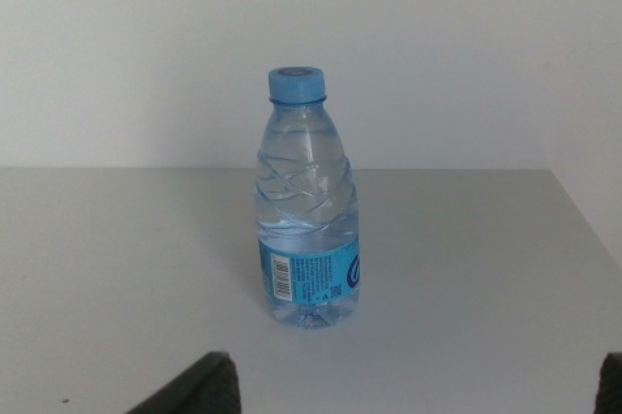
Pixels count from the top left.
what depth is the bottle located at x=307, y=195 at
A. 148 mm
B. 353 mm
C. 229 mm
B
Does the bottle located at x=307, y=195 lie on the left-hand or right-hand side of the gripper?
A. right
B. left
B
